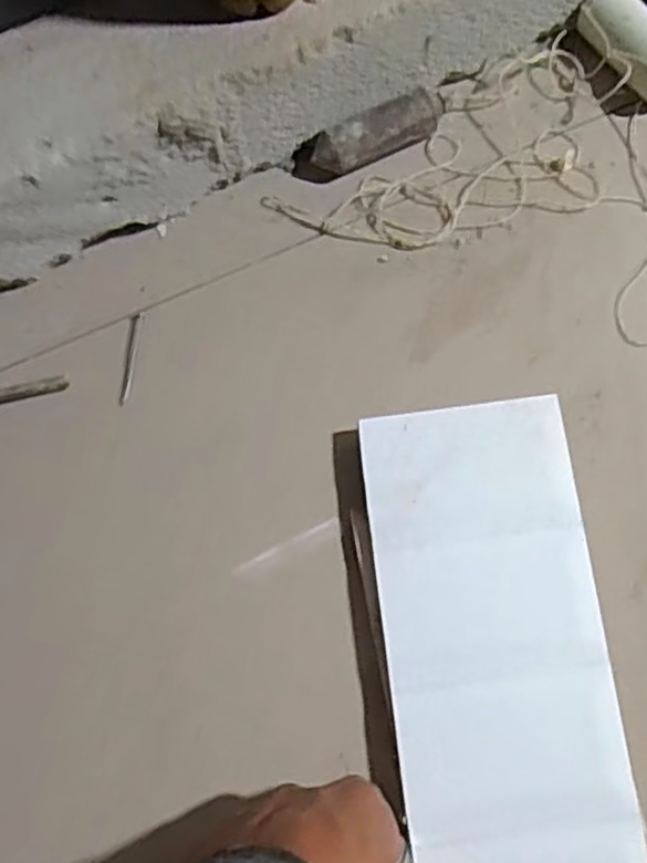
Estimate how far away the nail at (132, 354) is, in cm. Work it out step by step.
Edges: (137, 313), (121, 406)
Physical size ≈ 4.9 cm
Size in pixels = sqrt((137 - 121)^2 + (406 - 313)^2) = 94 px
Focal length ≈ 750 px
Distance from the camera = focal length * physical size / size in pixels = 750 * 4.9 / 94 = 39.1 cm
